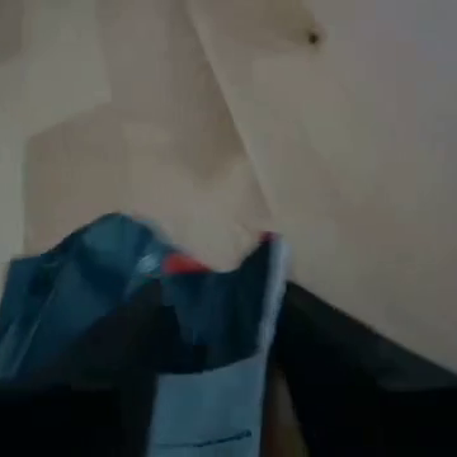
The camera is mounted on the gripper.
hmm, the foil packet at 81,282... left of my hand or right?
left

